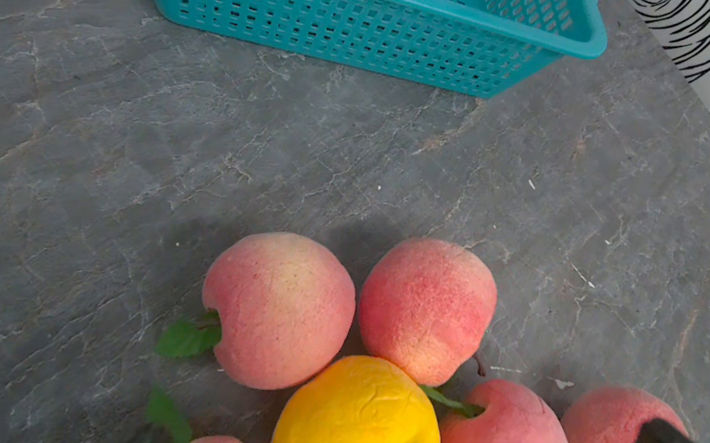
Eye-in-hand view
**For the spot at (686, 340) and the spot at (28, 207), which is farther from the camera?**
The spot at (686, 340) lies farther out.

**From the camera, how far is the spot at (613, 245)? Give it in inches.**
It's about 16.0 inches away.

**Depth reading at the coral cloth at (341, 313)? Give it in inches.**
This image doesn't seem to have a coral cloth in it.

